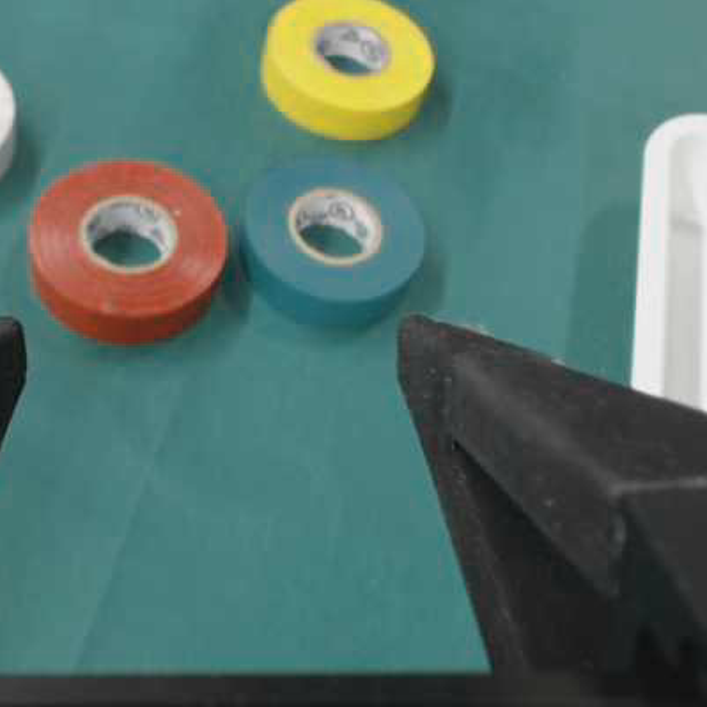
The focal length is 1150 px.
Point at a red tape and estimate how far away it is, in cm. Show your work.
Position in the image: (130, 303)
Endpoints: (29, 252), (225, 252)
Apparent size = 225 − 29 = 196 px
True size ≈ 7.0 cm
Depth = focal length × true size / apparent size = 1150 × 7.0 / 196 = 41.1 cm
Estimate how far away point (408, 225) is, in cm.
44.0
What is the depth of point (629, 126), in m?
0.508
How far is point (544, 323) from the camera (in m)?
0.441
